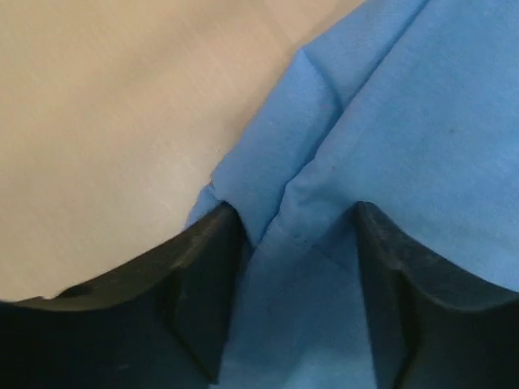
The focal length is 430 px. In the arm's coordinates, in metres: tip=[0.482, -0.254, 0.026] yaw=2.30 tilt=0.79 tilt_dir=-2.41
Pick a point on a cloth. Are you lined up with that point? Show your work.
Cloth: at (482, 102)
Going straight down, the gripper lands at: (297, 208)
Offset right in the picture ≈ 0.062 m
Offset up in the picture ≈ 0.036 m
Picture right, in the arm's axes = (cos(yaw), sin(yaw)) = (cos(2.30), sin(2.30)) = (-0.666, 0.746)
Picture up, in the arm's axes = (-sin(yaw), cos(yaw)) = (-0.746, -0.666)
Move = offset right × picture right + offset up × picture up = 0.062 × (-0.666, 0.746) + 0.036 × (-0.746, -0.666) = (-0.068, 0.022) m
New position = tip + move = (0.482, -0.254) + (-0.068, 0.022) = (0.414, -0.232) m
Distance to move = √((-0.068)² + 0.022²) = 0.071 m
Lined up (within 0.02 m)? 0.071 ≥ 0.02, so no
